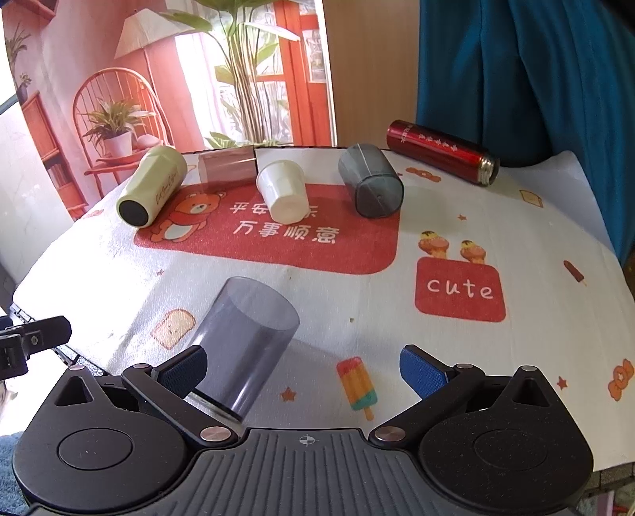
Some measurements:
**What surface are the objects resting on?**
A table covered with a white, cartoon-printed cloth

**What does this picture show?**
A black two-fingered gripper faces a table where several cups and bottles lie on their sides on a white cloth printed with cartoon designs, with a blue curtain and a picture of a pink room behind.

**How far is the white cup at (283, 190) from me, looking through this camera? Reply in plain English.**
Its depth is about 0.338 m.

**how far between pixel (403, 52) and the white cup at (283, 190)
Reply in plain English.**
Roughly 0.442 m.

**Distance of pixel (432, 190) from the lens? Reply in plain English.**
0.391 m from the camera.

